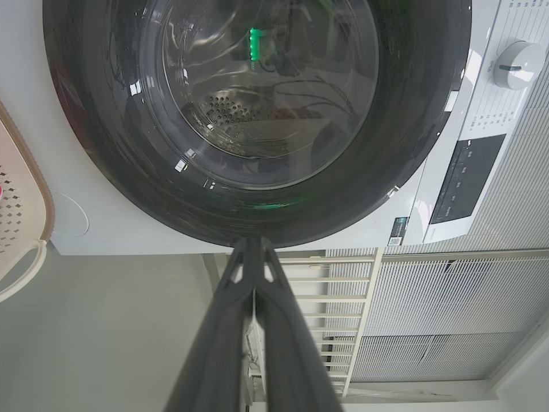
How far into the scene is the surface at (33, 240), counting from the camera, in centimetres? 36.9
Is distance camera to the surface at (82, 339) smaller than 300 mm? no
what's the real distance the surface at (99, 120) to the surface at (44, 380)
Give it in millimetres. 541
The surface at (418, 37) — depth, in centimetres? 32.4
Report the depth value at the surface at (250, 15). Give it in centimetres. 36.6
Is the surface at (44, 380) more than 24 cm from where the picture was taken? yes
